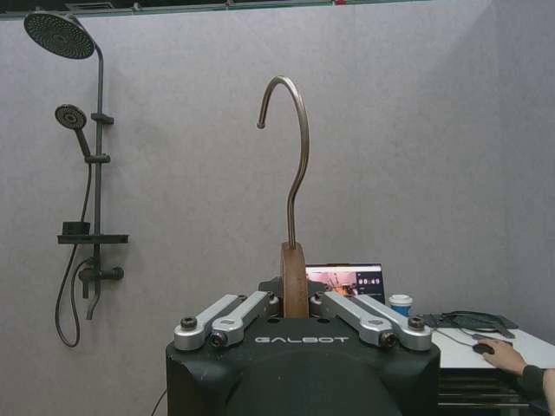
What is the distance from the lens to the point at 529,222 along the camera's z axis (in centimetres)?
134.6

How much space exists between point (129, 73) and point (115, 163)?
0.442 m

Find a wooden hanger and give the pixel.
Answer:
(294, 276)

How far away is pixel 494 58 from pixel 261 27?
1080mm

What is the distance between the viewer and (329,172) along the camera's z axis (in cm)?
155.1

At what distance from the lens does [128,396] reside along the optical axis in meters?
1.547

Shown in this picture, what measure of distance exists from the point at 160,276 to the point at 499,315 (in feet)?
4.861

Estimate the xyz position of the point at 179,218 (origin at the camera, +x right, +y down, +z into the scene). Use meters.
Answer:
(-0.442, 0.041, 1.577)

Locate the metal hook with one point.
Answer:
[304, 147]

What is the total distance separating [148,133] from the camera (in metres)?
1.607

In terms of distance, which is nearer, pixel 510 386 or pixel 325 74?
pixel 510 386

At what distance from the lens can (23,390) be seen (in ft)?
5.159

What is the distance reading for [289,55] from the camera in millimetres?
1588

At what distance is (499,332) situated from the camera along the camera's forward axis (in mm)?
1267

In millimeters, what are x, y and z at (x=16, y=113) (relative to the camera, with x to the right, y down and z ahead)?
(-1266, -471, 1649)

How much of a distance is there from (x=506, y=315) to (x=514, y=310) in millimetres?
41

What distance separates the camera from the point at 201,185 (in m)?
1.580
